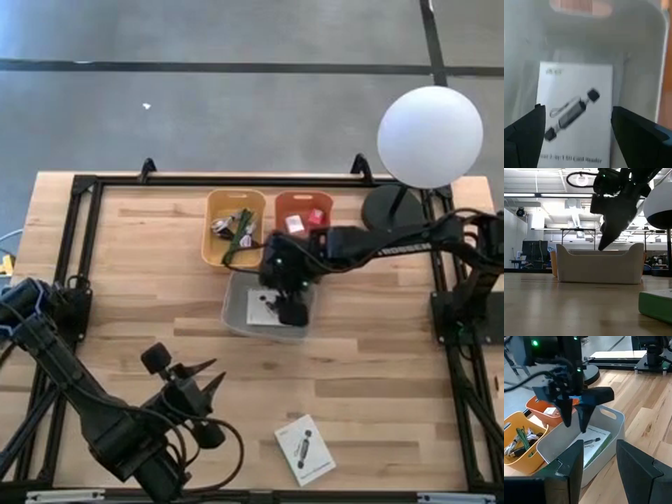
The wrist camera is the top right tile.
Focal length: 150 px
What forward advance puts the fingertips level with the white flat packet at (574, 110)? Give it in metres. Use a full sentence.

The fingertips would come level with the white flat packet at (574, 110) after a forward move of 0.054 m.

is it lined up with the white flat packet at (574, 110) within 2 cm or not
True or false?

false

